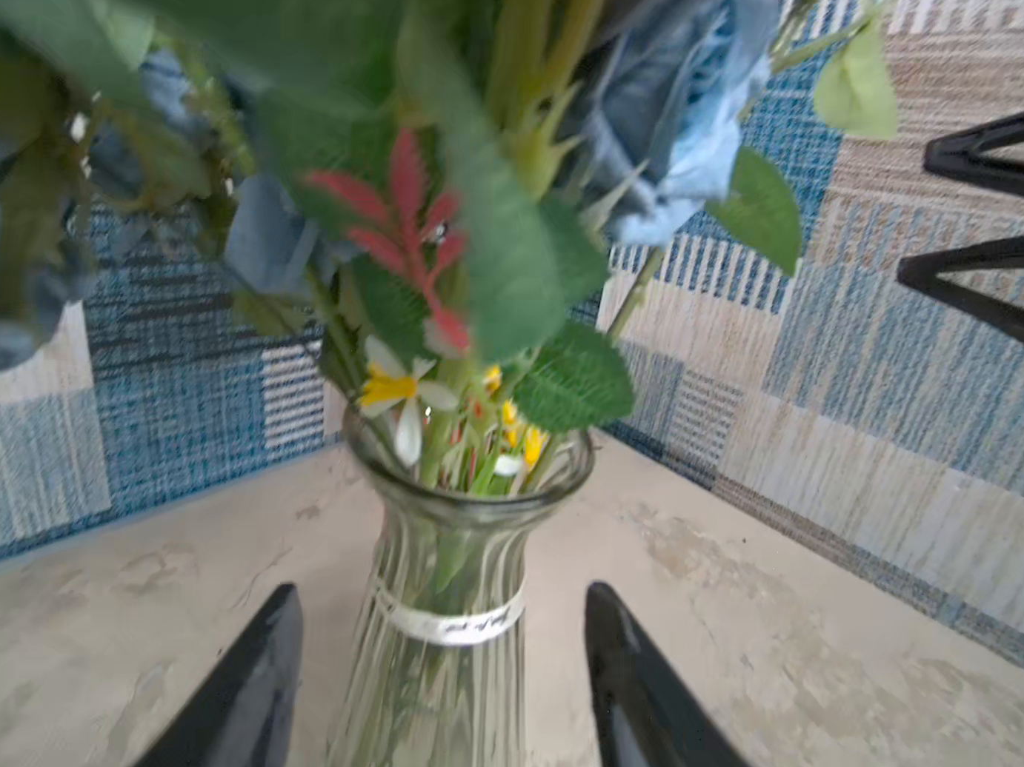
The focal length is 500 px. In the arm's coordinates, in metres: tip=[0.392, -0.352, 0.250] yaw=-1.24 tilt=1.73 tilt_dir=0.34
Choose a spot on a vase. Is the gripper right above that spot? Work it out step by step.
Vase: at (433, 706)
Going straight down, the gripper lands: below the picture
Gap right in the picture ≈ 0.006 m
Gap up in the picture ≈ 0.069 m
Picture right, in the arm's axes = (cos(yaw), sin(yaw)) = (cos(-1.24), sin(-1.24)) = (0.325, -0.946)
Picture up, in the arm's axes = (-sin(yaw), cos(yaw)) = (0.946, 0.325)
Move = gap right × picture right + gap up × picture up = 0.006 × (0.325, -0.946) + 0.069 × (0.946, 0.325) = (0.067, 0.017) m
Goal = tip + move = (0.392, -0.352) + (0.067, 0.017) = (0.459, -0.335) m
Length of the move = √(0.067² + 0.017²) = 0.069 m
Lined up (within 0.02 m)? 0.069 ≥ 0.02, so no
